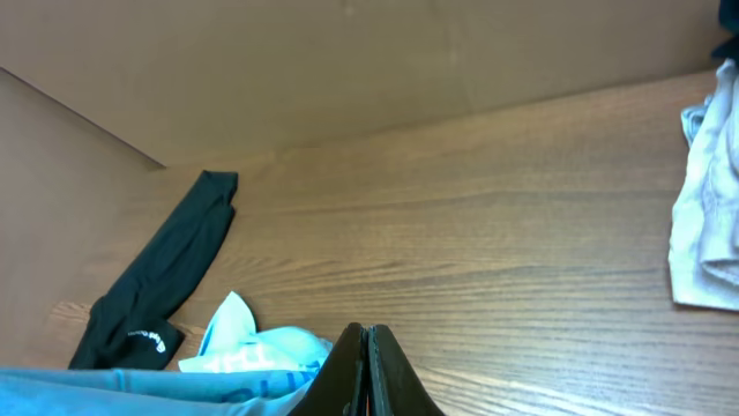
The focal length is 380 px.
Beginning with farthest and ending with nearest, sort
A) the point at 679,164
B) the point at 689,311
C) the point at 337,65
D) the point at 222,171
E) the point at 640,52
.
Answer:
the point at 222,171
the point at 337,65
the point at 640,52
the point at 679,164
the point at 689,311

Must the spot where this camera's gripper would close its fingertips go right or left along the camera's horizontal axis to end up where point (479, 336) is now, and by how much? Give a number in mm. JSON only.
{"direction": "right", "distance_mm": 116}

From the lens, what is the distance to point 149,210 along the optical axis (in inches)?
35.29

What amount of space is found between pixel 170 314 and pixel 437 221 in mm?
477

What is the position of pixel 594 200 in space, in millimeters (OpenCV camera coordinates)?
(249, -6, 406)

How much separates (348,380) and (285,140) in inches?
28.16

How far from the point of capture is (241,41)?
541mm

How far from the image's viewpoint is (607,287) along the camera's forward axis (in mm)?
352

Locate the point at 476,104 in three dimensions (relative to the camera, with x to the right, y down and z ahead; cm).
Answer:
(16.5, -15.2, 55.9)

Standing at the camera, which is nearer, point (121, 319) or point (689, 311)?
point (689, 311)

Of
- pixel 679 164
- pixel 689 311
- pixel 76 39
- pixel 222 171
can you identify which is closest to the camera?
pixel 689 311

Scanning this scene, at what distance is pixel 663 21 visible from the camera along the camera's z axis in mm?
400

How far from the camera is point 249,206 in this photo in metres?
0.706

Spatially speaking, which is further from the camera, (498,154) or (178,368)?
(178,368)

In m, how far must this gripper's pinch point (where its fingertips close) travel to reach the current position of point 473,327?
0.328

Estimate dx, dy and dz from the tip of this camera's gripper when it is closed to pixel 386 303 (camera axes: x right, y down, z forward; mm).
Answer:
(25, 83, 359)

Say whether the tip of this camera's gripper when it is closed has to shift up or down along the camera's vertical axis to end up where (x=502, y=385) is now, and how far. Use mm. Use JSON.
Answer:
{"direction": "down", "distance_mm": 132}

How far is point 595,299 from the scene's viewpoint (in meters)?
0.351

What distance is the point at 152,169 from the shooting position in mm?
1030

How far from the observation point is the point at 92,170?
92.6cm

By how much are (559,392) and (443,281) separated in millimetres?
155

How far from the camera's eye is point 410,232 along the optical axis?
0.497 m

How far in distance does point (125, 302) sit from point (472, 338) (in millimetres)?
637

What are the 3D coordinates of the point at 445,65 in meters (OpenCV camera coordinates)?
(0.107, -0.191, 0.507)

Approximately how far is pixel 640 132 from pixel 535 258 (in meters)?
0.195

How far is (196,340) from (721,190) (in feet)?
2.117

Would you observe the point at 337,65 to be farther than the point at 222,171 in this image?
No
